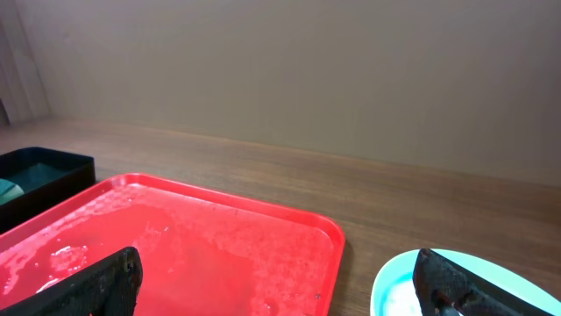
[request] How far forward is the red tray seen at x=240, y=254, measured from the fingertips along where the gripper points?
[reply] The red tray: 19.7 centimetres.
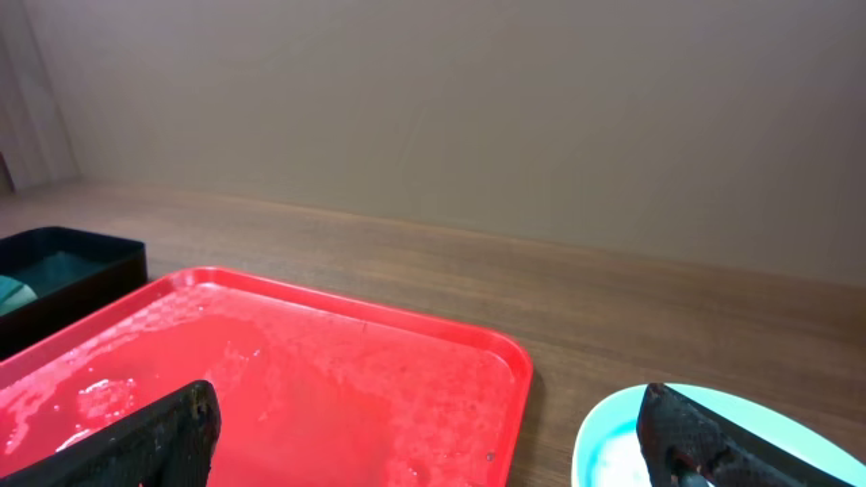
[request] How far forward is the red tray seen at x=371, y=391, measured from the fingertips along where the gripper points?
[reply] The red tray: 19.7 centimetres.
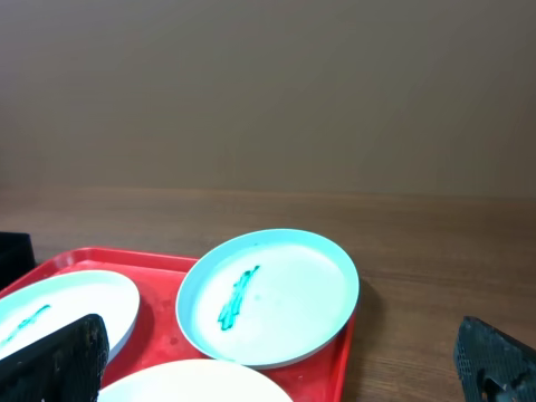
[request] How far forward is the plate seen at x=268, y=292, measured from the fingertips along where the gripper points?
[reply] The plate seen at x=268, y=292: 23.7 centimetres.
